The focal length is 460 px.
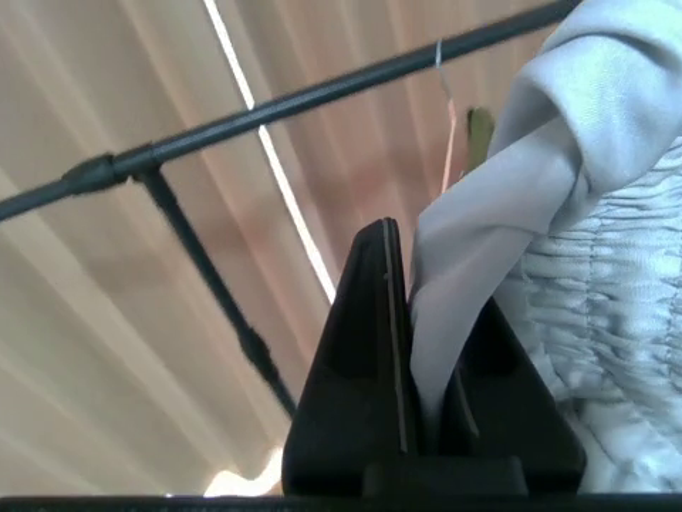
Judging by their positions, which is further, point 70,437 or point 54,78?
point 70,437

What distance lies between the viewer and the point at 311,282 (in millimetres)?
983

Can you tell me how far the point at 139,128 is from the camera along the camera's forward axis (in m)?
0.715

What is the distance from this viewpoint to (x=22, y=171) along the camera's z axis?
0.724 meters

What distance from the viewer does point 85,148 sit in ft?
2.374

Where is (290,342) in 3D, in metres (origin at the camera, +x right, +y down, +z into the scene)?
(-0.115, 0.197, 1.063)

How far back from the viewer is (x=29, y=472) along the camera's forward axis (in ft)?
3.692

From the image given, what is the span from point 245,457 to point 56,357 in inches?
22.05

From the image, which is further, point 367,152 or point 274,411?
point 274,411

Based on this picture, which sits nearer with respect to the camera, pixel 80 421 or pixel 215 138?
pixel 215 138

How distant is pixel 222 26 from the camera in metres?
0.670

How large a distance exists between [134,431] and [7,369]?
310 mm

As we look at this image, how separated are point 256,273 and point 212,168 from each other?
237 mm

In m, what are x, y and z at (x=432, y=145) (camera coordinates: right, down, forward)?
(0.174, -0.209, 0.864)

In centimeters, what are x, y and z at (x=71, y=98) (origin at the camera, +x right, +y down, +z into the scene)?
(-38.1, -22.3, 67.1)

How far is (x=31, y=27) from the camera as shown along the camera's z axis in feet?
2.026

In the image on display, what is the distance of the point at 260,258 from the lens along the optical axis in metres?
0.919

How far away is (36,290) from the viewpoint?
2.801ft

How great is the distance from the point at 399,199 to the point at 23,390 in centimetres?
86.5

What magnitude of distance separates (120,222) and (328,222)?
0.370m

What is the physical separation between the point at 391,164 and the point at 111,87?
469 mm

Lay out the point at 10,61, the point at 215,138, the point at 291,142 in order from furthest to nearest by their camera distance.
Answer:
the point at 291,142, the point at 10,61, the point at 215,138

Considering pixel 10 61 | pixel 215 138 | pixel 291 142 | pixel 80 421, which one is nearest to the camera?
pixel 215 138
